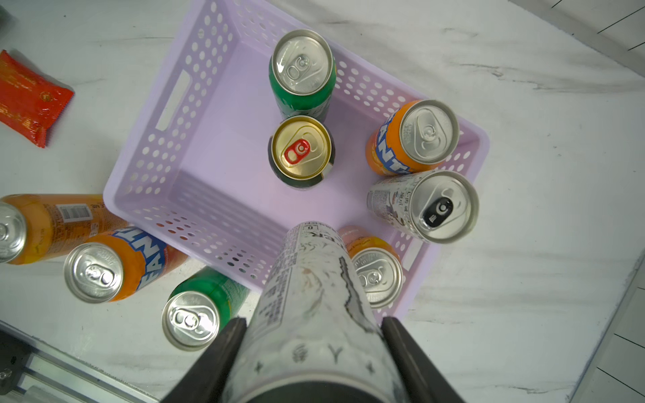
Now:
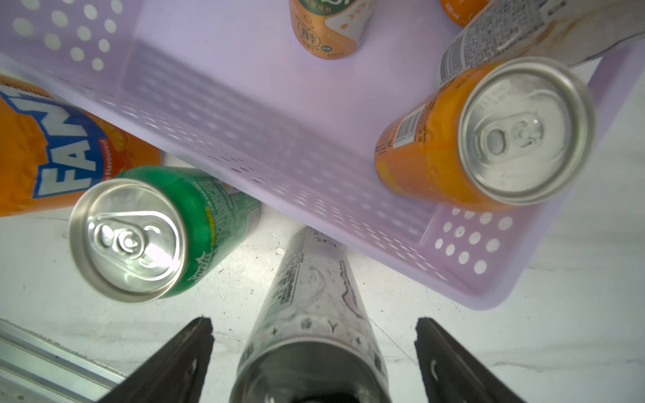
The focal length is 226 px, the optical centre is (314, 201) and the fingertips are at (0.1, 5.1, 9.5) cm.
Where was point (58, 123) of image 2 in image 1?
[149, 248]
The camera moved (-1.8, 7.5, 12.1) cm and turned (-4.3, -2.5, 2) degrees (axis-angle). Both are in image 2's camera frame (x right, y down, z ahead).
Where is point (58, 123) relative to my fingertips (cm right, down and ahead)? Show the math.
Match in image 1: (149, 248)
Lens distortion: small, but non-square pixels can throw off triangulation
Depth ≈ 12.6 cm
Right of the camera ≈ -14.3 cm
Down from the camera ≈ -4.1 cm
From the fingertips = (right, down, depth) - fingertips = (-14.3, -4.1, 12.6) - (0.1, 5.1, 9.5) = (-14.4, -9.2, 3.1) cm
Between the fingers? no
